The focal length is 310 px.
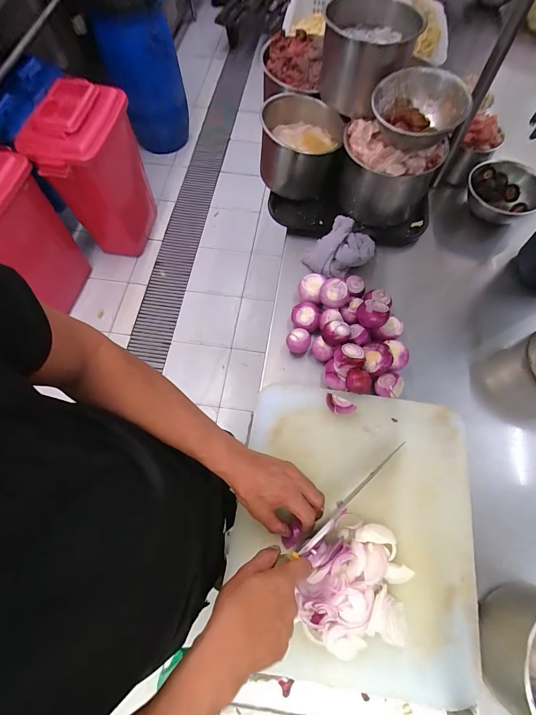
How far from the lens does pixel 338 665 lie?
0.364 metres

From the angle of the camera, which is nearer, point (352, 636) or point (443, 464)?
point (352, 636)

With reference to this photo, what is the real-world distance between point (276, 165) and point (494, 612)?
0.849m

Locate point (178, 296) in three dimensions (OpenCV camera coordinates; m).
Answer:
(-0.473, -0.309, 1.730)

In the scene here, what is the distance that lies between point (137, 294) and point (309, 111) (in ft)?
4.169

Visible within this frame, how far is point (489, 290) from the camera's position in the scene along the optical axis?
0.666m

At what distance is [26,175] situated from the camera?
1257 millimetres

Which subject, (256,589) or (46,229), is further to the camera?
(46,229)

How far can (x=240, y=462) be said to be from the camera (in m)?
0.404

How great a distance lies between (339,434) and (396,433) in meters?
0.090

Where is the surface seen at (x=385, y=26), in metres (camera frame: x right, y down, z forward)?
(0.221, -0.610, 0.637)

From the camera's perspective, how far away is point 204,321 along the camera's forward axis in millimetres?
1725

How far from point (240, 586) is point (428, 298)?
23.82 inches

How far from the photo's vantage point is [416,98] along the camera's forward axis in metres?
0.602

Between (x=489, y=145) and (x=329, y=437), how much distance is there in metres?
0.709

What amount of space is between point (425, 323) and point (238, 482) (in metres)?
0.469

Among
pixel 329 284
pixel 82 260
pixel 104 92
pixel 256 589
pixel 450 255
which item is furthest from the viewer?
pixel 82 260

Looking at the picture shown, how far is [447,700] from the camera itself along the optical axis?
0.343 metres

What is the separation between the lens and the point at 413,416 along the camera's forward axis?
1.641 feet

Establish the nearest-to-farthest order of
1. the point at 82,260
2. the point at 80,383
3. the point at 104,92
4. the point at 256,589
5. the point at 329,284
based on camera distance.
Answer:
1. the point at 256,589
2. the point at 80,383
3. the point at 329,284
4. the point at 104,92
5. the point at 82,260

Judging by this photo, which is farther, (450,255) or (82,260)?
(82,260)

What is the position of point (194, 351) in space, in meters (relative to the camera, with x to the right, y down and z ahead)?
(-0.363, -0.016, 1.585)

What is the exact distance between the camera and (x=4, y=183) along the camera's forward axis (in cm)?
126.3
